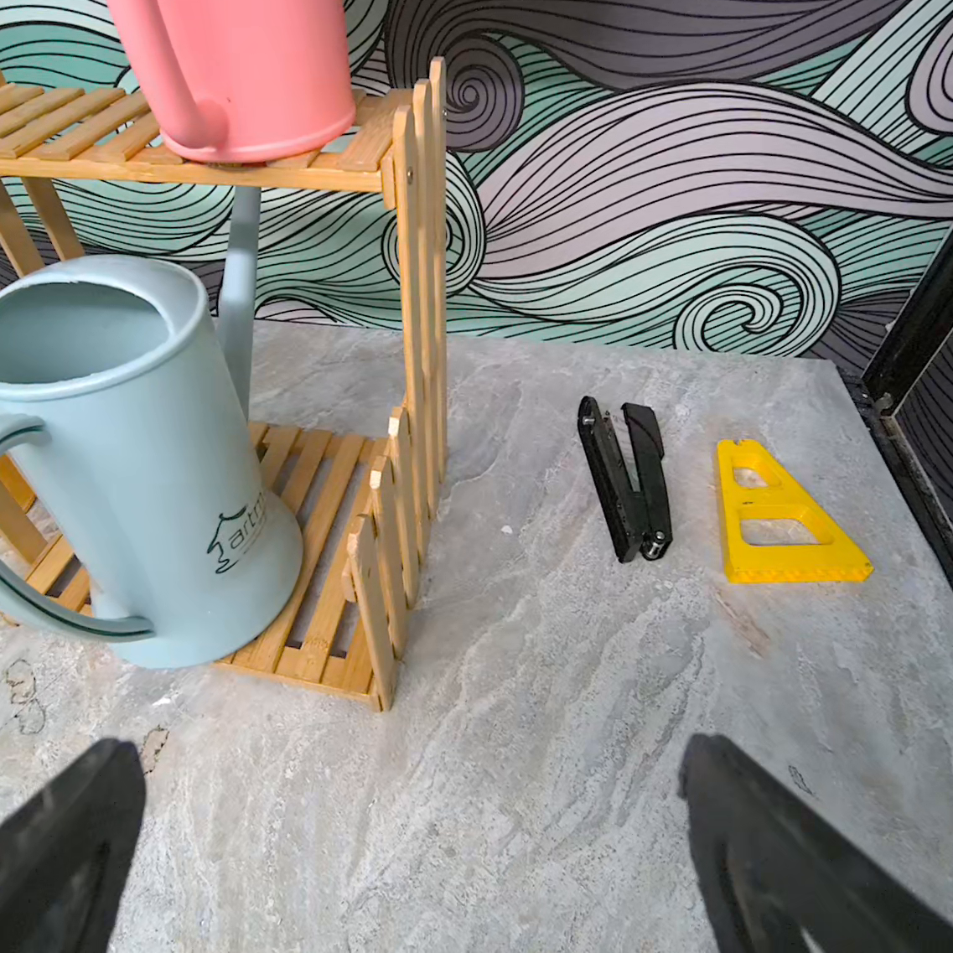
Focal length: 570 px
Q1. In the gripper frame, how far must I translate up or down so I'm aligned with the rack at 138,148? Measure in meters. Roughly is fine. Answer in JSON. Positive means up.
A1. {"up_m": 0.09}

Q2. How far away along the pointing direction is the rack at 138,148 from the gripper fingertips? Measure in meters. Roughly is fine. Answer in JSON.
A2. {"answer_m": 0.25}

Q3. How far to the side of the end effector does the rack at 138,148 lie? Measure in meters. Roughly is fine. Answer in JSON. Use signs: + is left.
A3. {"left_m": 0.13}

